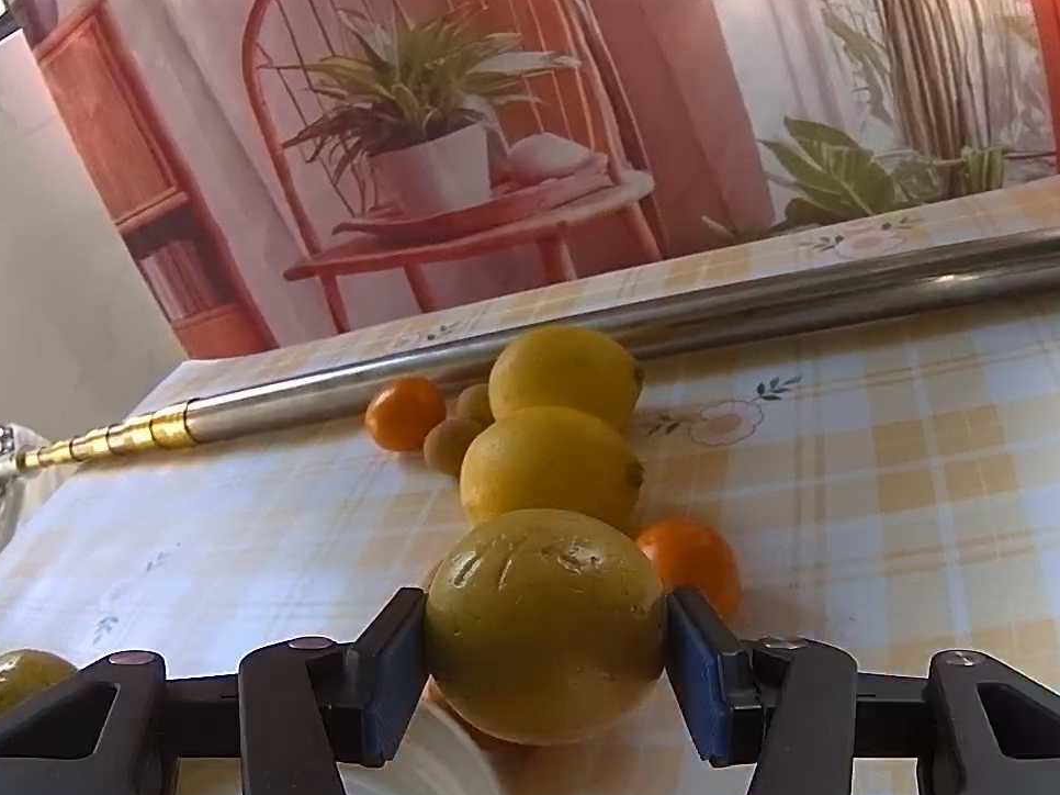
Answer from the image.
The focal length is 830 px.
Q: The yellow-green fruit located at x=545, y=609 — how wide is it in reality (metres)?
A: 0.039 metres
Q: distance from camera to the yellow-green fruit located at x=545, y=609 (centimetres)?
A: 12.6 centimetres
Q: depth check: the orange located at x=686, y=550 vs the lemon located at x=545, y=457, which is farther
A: the lemon
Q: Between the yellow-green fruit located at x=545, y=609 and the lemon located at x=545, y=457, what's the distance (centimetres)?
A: 15.0 centimetres
